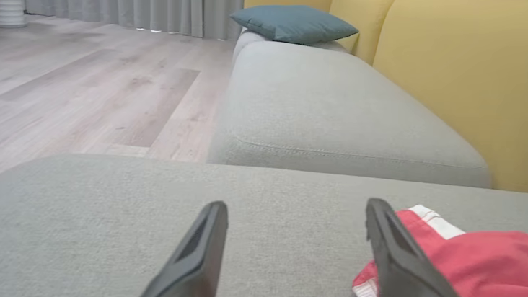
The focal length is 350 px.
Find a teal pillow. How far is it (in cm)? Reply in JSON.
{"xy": [289, 23], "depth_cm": 160.5}
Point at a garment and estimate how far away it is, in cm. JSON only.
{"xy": [498, 268], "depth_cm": 22.9}
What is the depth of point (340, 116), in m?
0.719
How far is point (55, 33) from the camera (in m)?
2.662
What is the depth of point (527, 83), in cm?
68.8
